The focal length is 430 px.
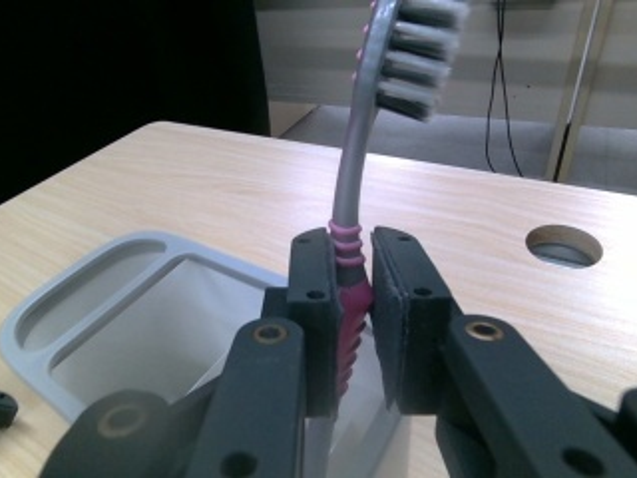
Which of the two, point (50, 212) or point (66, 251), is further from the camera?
point (50, 212)

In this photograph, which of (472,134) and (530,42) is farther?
(472,134)

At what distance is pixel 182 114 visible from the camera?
50.32 inches

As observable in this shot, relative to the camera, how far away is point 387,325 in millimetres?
87

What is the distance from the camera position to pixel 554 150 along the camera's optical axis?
1426 mm

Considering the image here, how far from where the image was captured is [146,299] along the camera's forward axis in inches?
7.09

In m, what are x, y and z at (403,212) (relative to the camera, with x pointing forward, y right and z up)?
(0.379, 0.074, 0.024)

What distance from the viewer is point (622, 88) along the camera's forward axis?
1.244 meters

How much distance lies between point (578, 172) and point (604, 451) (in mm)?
1797

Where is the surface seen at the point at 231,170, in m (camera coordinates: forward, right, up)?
(0.480, -0.096, 0.076)

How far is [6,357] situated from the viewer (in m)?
0.150

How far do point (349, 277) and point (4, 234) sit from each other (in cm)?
47.0

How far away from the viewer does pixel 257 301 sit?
17.8 cm

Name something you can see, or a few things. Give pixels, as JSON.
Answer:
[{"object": "grey-and-pink toothbrush", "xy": [359, 168]}]

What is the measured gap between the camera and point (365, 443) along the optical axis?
4.32 inches

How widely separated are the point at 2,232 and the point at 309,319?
49.0cm

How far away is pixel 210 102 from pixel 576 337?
4.240 ft

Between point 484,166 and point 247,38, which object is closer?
point 247,38
